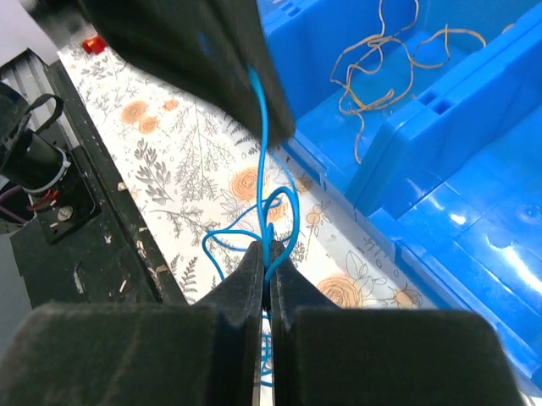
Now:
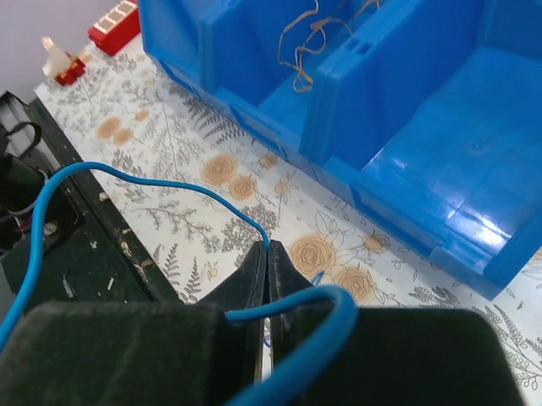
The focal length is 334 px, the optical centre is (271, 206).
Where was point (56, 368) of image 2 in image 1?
on the gripper
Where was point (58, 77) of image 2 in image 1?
[85, 43]
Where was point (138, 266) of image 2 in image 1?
[152, 270]
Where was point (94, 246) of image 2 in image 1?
[108, 241]
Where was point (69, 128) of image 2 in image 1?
[91, 104]
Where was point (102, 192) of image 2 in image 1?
[121, 182]
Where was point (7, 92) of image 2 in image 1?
[28, 49]
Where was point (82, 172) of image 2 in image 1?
[101, 153]
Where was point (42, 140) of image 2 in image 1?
[63, 113]
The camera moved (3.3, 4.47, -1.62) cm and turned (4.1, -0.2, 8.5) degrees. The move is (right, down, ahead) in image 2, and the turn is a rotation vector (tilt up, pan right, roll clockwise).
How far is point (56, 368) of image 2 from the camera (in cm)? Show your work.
Same point in image 1: it moves with the camera, so can't triangulate
Estimated depth ≈ 3.0 cm
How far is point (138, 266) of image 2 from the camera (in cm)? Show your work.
Same point in image 1: (152, 270)
Lens distortion: small
Without the rotation = (152, 270) rotated by (-4.1, 0.2, -8.5) degrees = (164, 312)
Disparity in y = 312 − 266 = 46 px
Pixels from centre = 312 − 206 = 106 px
Depth = (focal length × move down − pixels from centre × move ahead) ÷ disparity = (334 × 4.47 − 106 × (-1.62)) ÷ 46 = (1492.98 − (-171.72)) ÷ 46 = 1664.7 ÷ 46 = 36.2 cm
